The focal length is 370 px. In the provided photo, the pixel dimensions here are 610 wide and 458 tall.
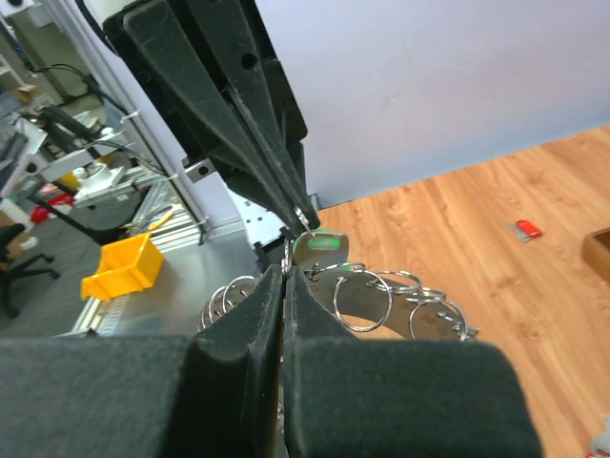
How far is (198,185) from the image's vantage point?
2.901 feet

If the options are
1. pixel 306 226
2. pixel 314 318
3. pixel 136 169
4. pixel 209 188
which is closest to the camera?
pixel 314 318

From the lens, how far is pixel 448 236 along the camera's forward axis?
2.195 feet

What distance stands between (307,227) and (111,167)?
145.4 centimetres

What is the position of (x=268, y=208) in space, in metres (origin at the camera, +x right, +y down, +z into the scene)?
(-0.018, -0.009, 0.194)

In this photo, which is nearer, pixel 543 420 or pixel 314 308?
pixel 314 308

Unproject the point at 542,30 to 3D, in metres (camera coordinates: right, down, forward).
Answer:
(0.455, -0.371, 0.694)

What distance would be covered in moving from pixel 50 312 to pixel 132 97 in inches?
88.46

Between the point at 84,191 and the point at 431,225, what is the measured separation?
1.27 metres

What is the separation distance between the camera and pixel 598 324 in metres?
0.47

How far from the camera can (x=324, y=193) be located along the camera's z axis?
0.91 metres

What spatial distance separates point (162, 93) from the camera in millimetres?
188

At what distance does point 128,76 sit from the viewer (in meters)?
0.72

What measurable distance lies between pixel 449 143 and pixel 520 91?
170 millimetres

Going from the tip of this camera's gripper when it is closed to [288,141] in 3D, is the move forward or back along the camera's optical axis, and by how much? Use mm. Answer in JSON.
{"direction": "forward", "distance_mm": 69}

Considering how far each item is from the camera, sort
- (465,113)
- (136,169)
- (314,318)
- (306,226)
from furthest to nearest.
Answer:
(136,169) > (465,113) > (306,226) > (314,318)

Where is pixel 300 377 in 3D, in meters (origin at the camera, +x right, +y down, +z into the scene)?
(0.000, 0.013, 0.032)

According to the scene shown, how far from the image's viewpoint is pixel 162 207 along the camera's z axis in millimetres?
1145

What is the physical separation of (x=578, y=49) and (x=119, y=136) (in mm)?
939

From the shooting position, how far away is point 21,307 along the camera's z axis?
8.416 feet

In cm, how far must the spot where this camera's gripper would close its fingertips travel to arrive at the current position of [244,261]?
67.5

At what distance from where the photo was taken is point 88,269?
2648 millimetres

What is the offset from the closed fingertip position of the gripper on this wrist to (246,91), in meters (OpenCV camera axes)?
(-0.019, -0.082, 0.021)

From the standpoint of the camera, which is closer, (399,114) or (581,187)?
(581,187)

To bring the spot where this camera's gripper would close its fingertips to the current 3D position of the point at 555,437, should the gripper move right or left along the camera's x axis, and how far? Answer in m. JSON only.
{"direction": "right", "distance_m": 0.281}
